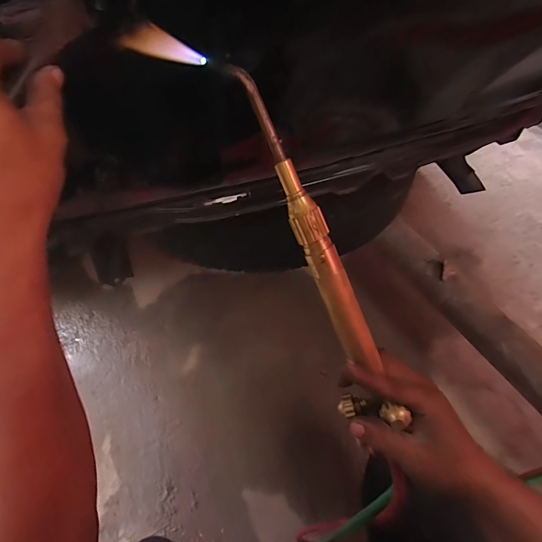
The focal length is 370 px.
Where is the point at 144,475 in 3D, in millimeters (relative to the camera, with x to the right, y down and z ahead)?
(-307, 495, 900)

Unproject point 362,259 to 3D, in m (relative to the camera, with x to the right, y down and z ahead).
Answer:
(0.290, -0.038, 1.176)

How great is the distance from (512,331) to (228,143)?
846 mm

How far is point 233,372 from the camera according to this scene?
1.04 m

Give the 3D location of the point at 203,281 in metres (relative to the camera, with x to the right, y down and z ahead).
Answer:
(-0.226, 0.034, 1.247)

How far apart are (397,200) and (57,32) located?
0.66m

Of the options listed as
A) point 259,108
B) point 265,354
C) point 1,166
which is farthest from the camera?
point 265,354

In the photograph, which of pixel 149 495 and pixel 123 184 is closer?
pixel 123 184

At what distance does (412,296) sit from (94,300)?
100.6 cm

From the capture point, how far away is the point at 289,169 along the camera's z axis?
28.4 cm

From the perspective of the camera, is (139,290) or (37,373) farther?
(139,290)

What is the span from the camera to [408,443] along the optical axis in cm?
31.6

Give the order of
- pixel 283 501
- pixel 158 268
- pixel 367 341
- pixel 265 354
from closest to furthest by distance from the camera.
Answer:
1. pixel 367 341
2. pixel 283 501
3. pixel 265 354
4. pixel 158 268

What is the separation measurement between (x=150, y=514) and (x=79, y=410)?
0.75 metres

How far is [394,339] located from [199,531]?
0.74 meters

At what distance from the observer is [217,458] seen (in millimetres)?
928

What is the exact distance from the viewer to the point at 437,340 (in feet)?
3.63

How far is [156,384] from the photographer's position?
104.7cm

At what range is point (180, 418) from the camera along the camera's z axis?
3.234 feet

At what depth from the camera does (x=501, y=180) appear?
1715mm

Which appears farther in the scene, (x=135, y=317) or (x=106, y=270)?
(x=135, y=317)

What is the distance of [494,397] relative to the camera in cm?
104.1

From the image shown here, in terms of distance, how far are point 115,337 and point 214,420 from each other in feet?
1.35
